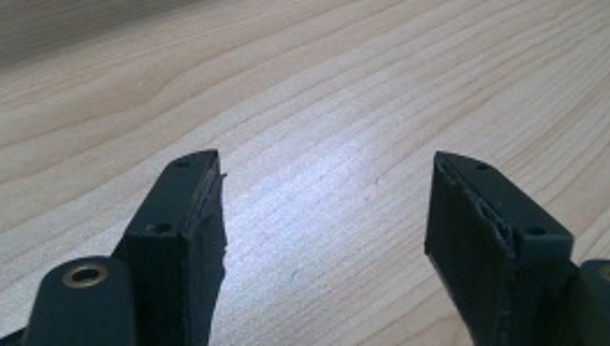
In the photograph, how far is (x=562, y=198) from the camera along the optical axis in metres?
0.206

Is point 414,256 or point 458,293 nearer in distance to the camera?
point 458,293

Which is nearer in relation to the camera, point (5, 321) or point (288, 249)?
point (5, 321)

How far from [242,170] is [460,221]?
9.3cm

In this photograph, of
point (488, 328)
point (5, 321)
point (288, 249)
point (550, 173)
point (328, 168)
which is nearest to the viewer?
point (488, 328)

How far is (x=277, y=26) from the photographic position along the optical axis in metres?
0.215

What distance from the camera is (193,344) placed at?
3.24 inches

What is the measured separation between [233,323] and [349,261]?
0.044 m

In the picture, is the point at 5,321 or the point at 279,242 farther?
the point at 279,242

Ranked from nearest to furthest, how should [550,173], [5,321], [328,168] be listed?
1. [5,321]
2. [328,168]
3. [550,173]

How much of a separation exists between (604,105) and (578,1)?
0.262 ft

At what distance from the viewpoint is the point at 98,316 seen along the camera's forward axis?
0.212 feet

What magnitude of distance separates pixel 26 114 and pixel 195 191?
0.103 m

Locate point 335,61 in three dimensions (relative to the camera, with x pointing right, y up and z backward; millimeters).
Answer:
(12, 46, -213)

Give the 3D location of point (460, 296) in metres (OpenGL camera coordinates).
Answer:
(0.029, -0.023, -0.095)

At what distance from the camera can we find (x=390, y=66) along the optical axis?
221mm

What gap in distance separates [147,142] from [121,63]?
0.036 meters

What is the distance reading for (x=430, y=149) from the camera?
20.1 centimetres

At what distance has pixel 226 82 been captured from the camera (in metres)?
0.192

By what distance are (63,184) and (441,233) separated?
0.114 metres

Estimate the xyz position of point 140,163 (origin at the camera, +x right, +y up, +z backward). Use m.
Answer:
(-0.054, 0.003, -0.164)

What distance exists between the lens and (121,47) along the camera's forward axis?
18.7cm

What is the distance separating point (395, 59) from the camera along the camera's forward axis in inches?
8.82
